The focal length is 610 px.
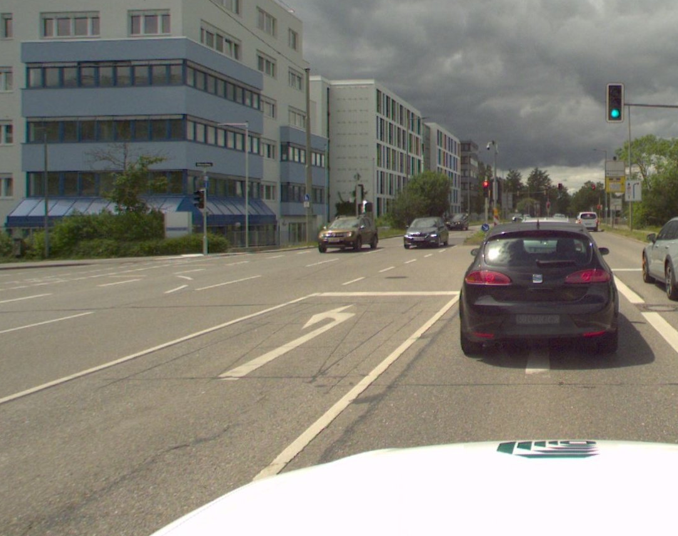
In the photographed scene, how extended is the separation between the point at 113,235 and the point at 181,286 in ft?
66.0

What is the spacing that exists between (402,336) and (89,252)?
30573 millimetres

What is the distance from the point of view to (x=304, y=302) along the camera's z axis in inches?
469

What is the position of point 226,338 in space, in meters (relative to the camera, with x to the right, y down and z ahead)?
(-1.29, 0.86, 8.82)

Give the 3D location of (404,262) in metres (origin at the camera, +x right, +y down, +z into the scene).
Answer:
(2.19, -0.15, 20.21)

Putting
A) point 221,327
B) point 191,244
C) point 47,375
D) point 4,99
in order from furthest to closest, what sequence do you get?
1. point 4,99
2. point 191,244
3. point 221,327
4. point 47,375

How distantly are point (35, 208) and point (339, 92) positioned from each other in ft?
138

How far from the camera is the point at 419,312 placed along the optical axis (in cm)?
970

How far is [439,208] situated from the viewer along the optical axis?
61.8m

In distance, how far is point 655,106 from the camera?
62.7ft

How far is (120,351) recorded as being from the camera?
331 inches

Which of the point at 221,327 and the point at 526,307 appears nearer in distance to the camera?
the point at 526,307

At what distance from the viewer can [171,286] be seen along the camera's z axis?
54.9 feet

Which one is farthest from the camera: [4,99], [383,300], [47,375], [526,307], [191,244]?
[4,99]

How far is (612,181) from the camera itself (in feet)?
199

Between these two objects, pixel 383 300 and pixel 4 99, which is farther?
pixel 4 99

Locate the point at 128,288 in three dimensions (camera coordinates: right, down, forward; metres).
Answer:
(-4.65, 0.42, 17.06)

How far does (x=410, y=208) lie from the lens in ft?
182

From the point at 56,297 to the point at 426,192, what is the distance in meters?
47.5

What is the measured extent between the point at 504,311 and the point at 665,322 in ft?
10.00

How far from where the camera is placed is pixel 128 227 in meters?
35.6

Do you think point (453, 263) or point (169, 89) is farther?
point (169, 89)

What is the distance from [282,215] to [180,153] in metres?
15.9
